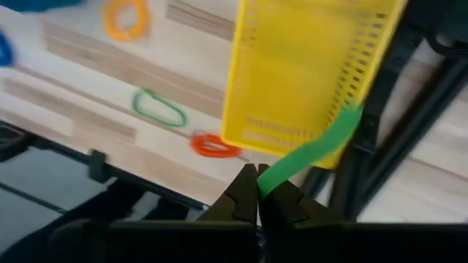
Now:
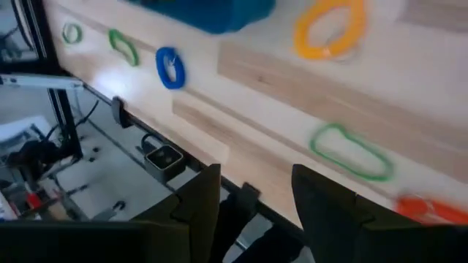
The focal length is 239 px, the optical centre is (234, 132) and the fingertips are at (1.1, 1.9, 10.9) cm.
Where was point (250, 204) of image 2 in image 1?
[99, 168]
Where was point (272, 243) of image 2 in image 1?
[114, 195]
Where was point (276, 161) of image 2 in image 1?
[112, 124]
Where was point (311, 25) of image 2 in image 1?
[116, 15]
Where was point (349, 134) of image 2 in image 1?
[155, 95]
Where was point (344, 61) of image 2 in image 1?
[141, 43]
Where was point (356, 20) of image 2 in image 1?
[141, 14]
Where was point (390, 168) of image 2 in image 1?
[184, 117]
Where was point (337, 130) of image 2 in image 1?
[148, 93]
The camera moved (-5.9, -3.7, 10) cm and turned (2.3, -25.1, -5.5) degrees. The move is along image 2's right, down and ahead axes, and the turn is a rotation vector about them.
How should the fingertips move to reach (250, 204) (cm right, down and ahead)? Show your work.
In image 1: (99, 168)
Lens distortion: small
With the camera's turn undone = (99, 168) rotated by (-2.3, 25.1, 5.5) degrees = (213, 166)
Disparity in y = 166 − 204 = -38 px
Pixels from centre = 166 − 132 = 34 px
Depth = (focal length × move down − pixels from centre × move ahead) ÷ disparity = (239 × (-3.7) − 34 × 10) ÷ (-38) = (-884.3 − 340) ÷ (-38) = -1224.3 ÷ (-38) = 32.2 cm
Right of the camera = (x − centre x) × depth ÷ focal length = (250 − 234) × 32.2 ÷ 239 = 2.2 cm
Down from the camera = (y − centre y) × depth ÷ focal length = (204 − 132) × 32.2 ÷ 239 = 9.7 cm
Offset = (right, down, depth) − fingertips = (2.2, 9.7, 32.2) − (1.1, 1.9, 10.9) = (1.1, 7.8, 21.3) cm
Would closing now pinch that exact spot? no
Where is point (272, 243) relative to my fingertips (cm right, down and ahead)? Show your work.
In image 1: (114, 195)
Lens distortion: small
With the camera's turn undone = (114, 195) rotated by (-2.3, 25.1, 5.5) degrees = (222, 192)
Disparity in y = 192 − 243 = -51 px
Pixels from centre = 192 − 132 = 60 px
Depth = (focal length × move down − pixels from centre × move ahead) ÷ disparity = (239 × (-3.7) − 60 × 10) ÷ (-51) = (-884.3 − 600) ÷ (-51) = -1484.3 ÷ (-51) = 29.1 cm
Right of the camera = (x − centre x) × depth ÷ focal length = (272 − 234) × 29.1 ÷ 239 = 4.6 cm
Down from the camera = (y − centre y) × depth ÷ focal length = (243 − 132) × 29.1 ÷ 239 = 13.5 cm
Offset = (right, down, depth) − fingertips = (4.6, 13.5, 29.1) − (1.1, 1.9, 10.9) = (3.5, 11.6, 18.2) cm
Would closing now pinch that exact spot? no
